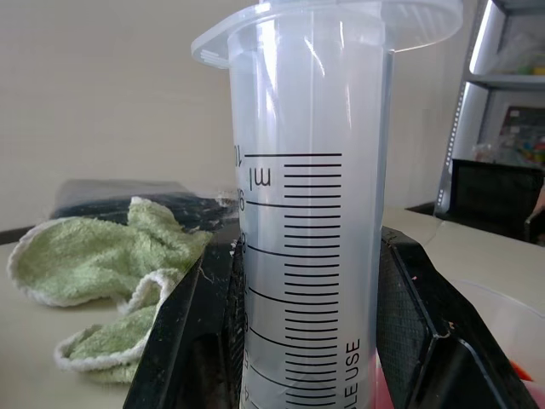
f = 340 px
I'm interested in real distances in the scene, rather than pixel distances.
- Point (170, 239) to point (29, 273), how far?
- 5.4 inches
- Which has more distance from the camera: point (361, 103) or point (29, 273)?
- point (29, 273)
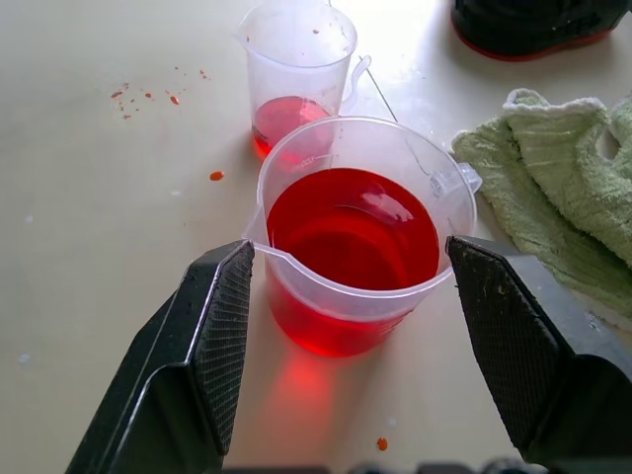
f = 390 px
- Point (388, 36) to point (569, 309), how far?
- 16.4 inches
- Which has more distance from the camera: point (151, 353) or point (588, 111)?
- point (588, 111)
